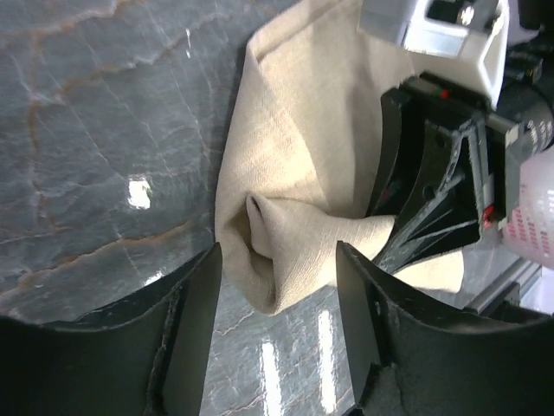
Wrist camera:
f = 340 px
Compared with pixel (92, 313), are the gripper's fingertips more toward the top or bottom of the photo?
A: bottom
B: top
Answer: B
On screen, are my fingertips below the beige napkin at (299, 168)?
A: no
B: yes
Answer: B
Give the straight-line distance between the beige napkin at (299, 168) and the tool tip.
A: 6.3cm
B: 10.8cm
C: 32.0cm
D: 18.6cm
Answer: A
